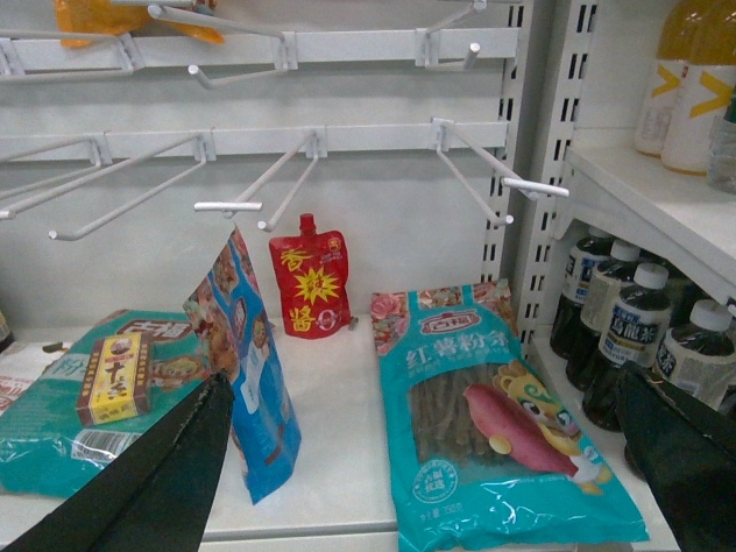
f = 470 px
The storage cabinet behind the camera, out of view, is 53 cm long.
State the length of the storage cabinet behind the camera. 53 cm
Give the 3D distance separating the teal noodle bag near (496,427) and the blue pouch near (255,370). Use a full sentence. The distance of the teal noodle bag near (496,427) from the blue pouch near (255,370) is about 0.231 m.
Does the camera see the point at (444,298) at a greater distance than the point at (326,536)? Yes.
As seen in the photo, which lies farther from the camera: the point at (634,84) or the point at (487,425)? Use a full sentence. As for the point at (634,84) and the point at (487,425), the farther away is the point at (634,84).
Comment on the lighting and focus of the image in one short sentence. The scene is evenly lit and mostly in focus, though slightly grainy.
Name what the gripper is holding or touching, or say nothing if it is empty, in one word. Nothing
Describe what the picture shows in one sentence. A white store shelf with empty metal hooks holds teal and blue food packages, a red spouted pouch and a small box, with dark and yellow-orange bottles on shelves to the right and dark gripper fingers at the bottom edges.
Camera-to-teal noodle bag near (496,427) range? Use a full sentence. The camera is separated from the teal noodle bag near (496,427) by 0.437 m.
